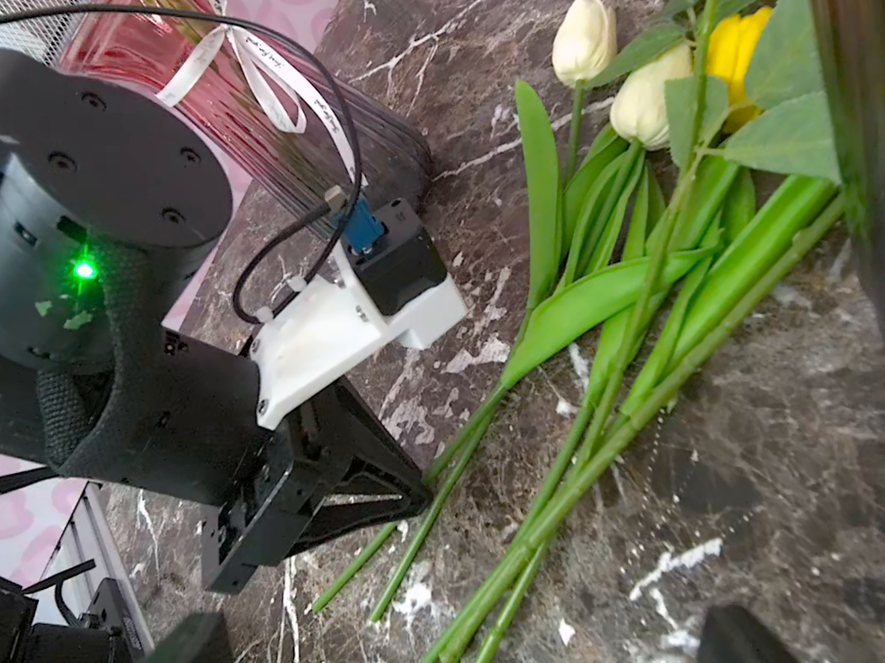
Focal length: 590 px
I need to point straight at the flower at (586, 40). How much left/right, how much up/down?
I'd say 2.7 inches to the right and 2.6 inches up.
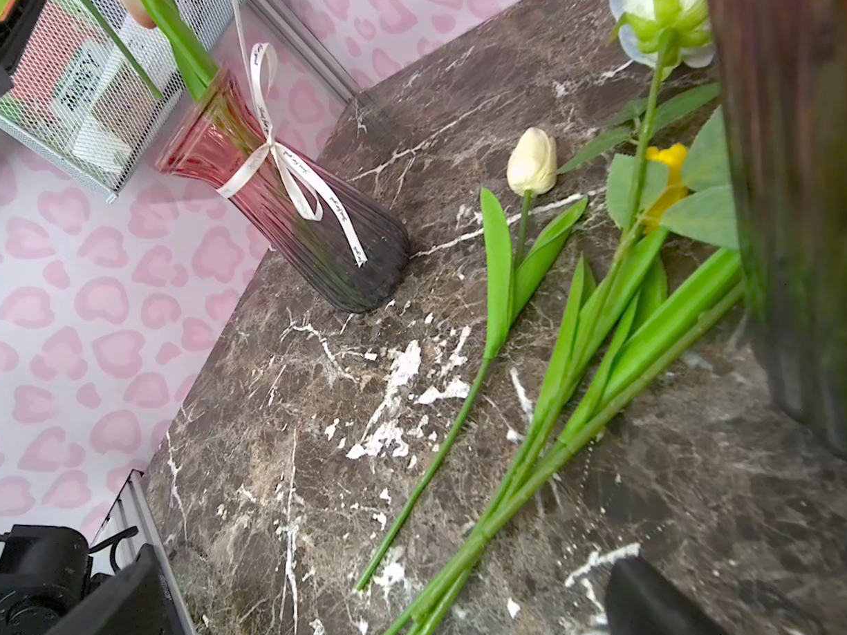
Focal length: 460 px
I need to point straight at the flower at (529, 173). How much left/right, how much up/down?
I'd say 4.3 inches to the right and 1.2 inches up.
